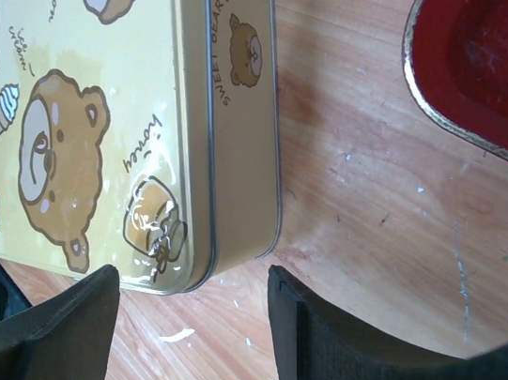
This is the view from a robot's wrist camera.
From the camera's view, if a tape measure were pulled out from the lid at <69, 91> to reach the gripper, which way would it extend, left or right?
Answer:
right
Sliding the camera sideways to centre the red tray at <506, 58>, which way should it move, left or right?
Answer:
right
